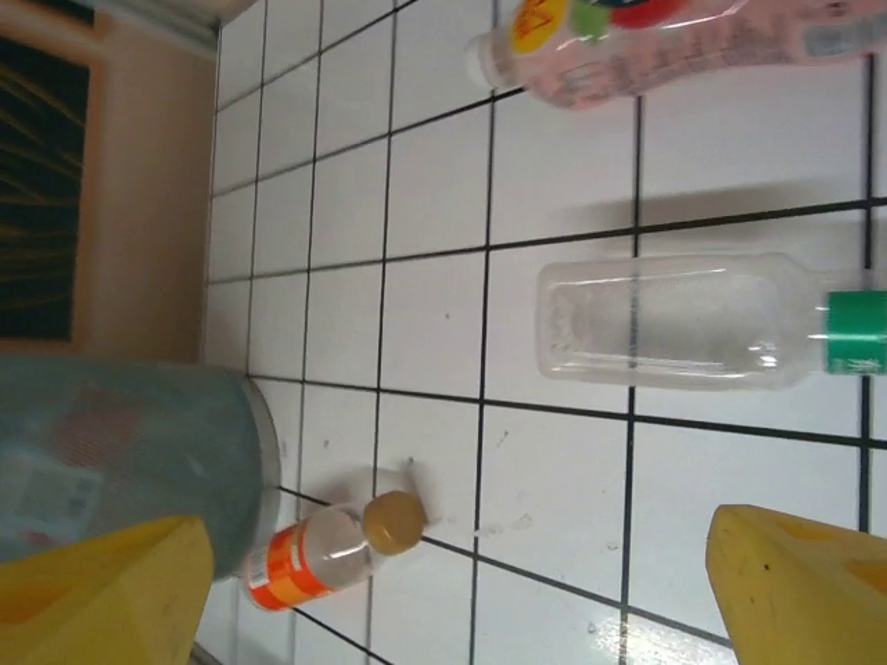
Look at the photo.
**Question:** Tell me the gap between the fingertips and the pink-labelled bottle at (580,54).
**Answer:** 24.2 centimeters.

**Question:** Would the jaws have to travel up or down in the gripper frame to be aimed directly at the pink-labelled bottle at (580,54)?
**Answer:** Up.

